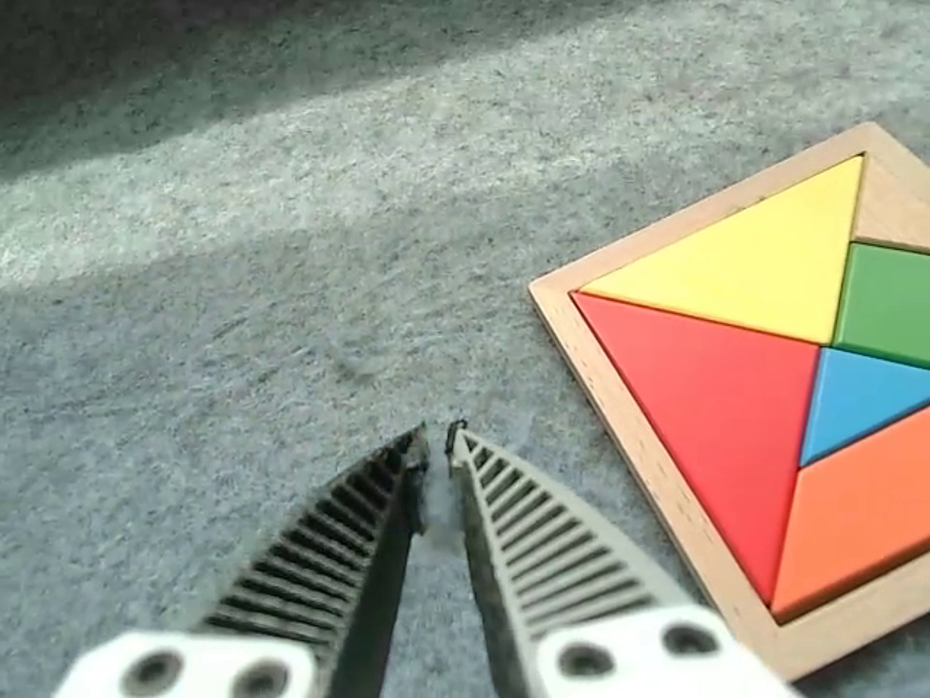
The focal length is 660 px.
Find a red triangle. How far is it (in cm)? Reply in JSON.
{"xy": [721, 391], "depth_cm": 17.1}
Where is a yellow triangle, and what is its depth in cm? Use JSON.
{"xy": [763, 269], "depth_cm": 18.6}
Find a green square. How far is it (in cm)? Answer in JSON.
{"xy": [882, 320], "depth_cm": 17.1}
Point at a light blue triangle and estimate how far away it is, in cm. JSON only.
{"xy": [863, 393], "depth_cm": 16.3}
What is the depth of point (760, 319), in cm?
17.9
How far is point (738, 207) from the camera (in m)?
0.199
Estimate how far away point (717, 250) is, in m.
0.192
